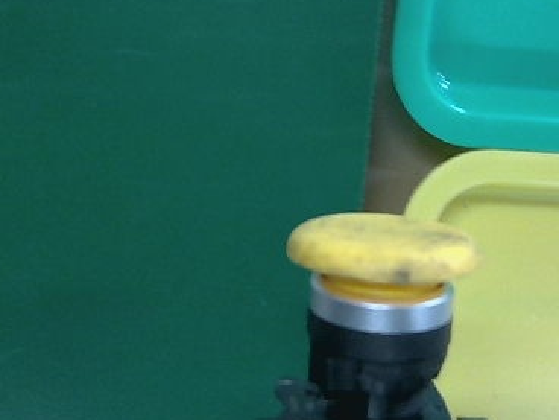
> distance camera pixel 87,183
The camera is 22.9 centimeters from pixel 87,183.
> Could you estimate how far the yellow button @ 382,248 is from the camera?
The yellow button @ 382,248 sits about 14.3 centimeters away.
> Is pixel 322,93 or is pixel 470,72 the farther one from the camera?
Pixel 470,72.
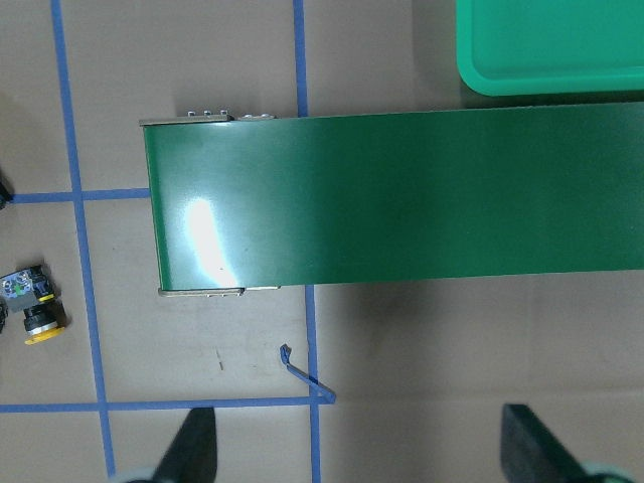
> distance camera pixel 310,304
The camera is 50.6 centimeters from pixel 310,304.
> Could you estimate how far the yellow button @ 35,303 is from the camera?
The yellow button @ 35,303 sits about 47.7 centimeters away.
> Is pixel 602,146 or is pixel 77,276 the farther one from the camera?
Pixel 77,276.
